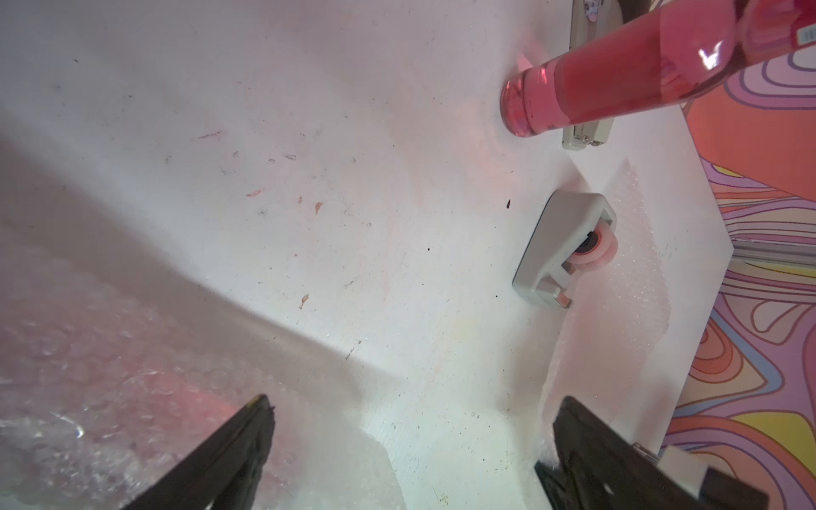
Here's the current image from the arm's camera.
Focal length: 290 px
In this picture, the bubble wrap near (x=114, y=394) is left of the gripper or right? For the bubble wrap near (x=114, y=394), it's left.
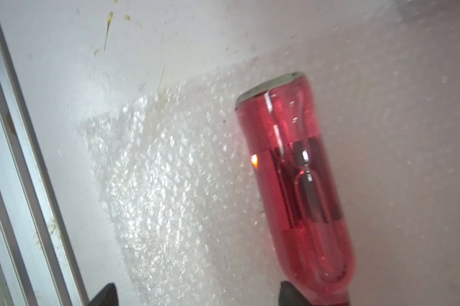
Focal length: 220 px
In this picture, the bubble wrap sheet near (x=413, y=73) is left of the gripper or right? For the bubble wrap sheet near (x=413, y=73), it's right.
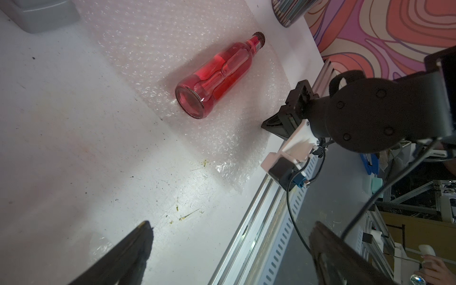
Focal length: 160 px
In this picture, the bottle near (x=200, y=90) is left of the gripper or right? For the bottle near (x=200, y=90), it's left.
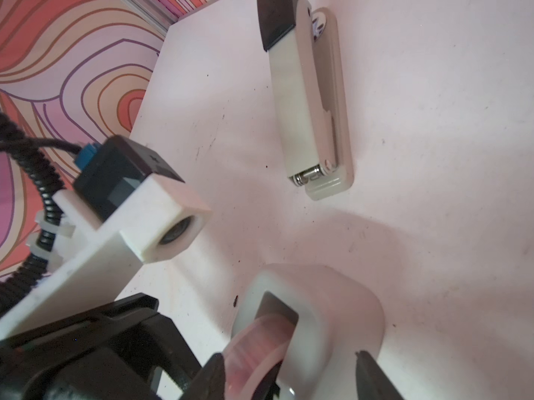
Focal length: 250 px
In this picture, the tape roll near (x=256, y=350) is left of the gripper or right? For the tape roll near (x=256, y=350), it's left.
